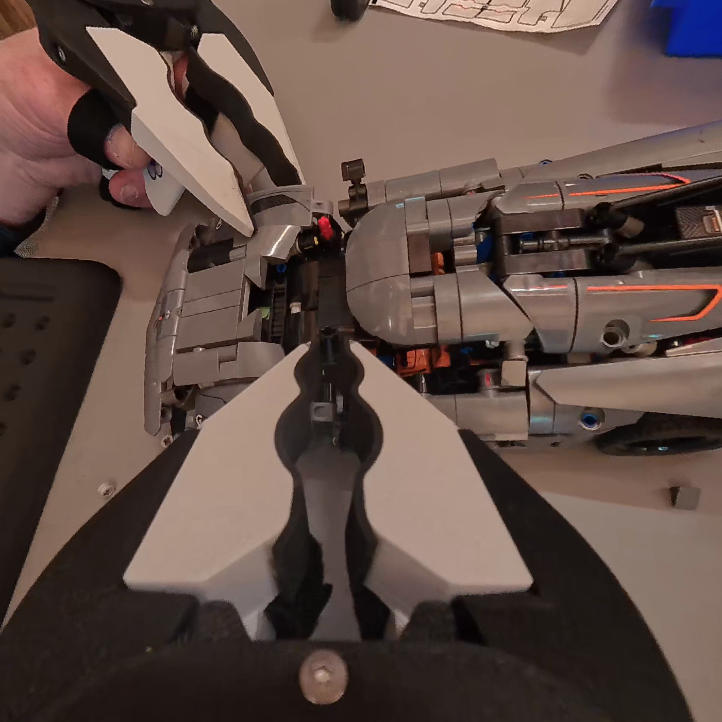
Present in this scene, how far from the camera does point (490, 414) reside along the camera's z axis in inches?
5.75

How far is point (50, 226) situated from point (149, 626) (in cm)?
33.6

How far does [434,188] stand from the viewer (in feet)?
0.605

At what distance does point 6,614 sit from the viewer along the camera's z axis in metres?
0.187

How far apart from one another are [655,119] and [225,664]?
32.0 centimetres

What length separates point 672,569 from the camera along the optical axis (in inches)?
6.62

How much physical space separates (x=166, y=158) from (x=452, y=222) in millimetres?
123

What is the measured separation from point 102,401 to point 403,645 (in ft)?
0.776

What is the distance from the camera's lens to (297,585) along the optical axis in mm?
170

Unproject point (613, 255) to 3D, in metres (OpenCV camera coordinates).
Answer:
(0.077, -0.032, 0.139)

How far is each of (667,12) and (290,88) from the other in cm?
23.6

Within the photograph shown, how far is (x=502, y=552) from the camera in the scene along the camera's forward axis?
68 mm

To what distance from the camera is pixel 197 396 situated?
0.170 m

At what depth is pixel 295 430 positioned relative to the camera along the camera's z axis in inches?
3.92

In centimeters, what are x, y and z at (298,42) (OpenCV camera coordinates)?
(-4.9, -23.5, 32.5)

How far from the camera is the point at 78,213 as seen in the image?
291mm

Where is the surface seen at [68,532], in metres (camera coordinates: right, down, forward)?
(-0.155, 0.091, 0.200)
